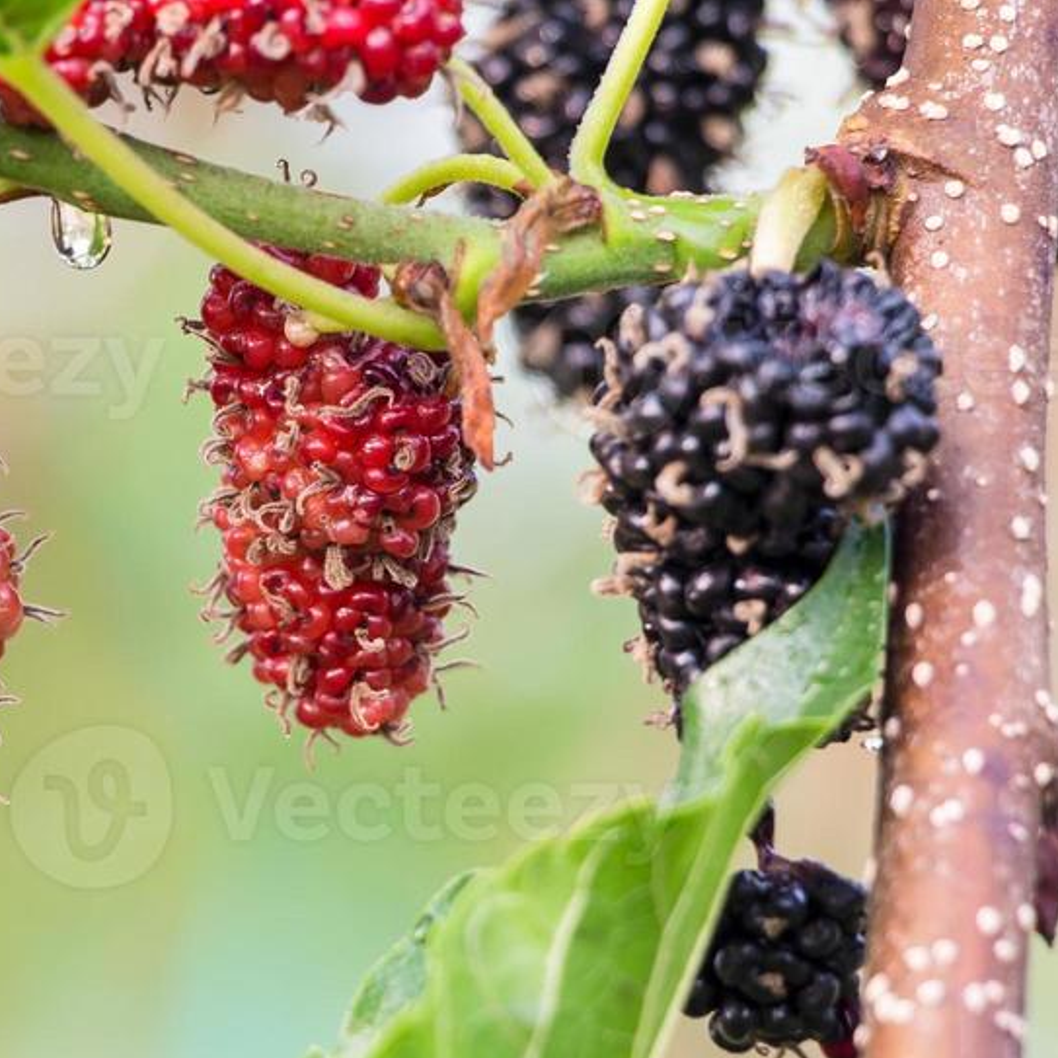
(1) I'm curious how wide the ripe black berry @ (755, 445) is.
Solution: 1.3 centimetres
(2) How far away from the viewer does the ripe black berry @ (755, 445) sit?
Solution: 16.6 centimetres
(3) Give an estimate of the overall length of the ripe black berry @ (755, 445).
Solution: 2.0 centimetres
